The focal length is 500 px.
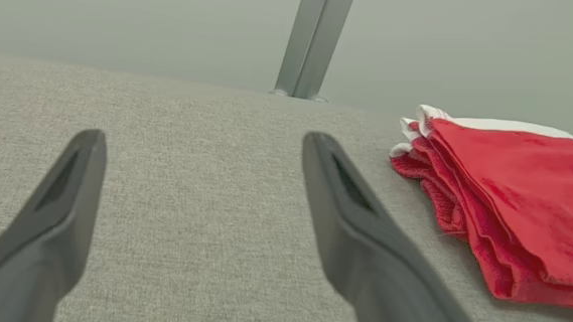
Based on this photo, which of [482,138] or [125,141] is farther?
[482,138]

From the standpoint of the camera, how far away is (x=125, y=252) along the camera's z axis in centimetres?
25.0

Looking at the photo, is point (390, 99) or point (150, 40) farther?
point (390, 99)

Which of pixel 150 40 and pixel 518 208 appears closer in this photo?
pixel 518 208

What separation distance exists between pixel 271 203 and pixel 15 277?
254 mm

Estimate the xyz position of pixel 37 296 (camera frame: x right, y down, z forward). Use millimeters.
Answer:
(-36, 20, 67)

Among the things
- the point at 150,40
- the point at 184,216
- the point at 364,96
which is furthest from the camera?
the point at 364,96

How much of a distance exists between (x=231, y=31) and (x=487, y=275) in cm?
53.6

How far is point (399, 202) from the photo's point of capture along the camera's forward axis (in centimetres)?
36.2

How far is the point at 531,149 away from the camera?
0.384m

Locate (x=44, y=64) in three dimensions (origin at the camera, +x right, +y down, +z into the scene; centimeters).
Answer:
(-21.8, -8.8, 41.1)

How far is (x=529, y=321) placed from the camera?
304 mm

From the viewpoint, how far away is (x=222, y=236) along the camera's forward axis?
0.280m

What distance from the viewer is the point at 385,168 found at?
0.398 m

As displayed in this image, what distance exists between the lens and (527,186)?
1.136 feet

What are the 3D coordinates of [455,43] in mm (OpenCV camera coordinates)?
(259, -186, 817)

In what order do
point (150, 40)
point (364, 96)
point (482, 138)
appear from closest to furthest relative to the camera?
1. point (482, 138)
2. point (150, 40)
3. point (364, 96)

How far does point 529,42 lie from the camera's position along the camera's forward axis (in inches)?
33.04

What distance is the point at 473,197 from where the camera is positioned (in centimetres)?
33.7

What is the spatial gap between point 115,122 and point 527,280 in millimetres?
273

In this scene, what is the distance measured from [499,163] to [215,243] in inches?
8.04

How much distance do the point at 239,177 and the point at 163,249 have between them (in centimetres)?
8.6

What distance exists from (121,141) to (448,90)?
2.174 feet
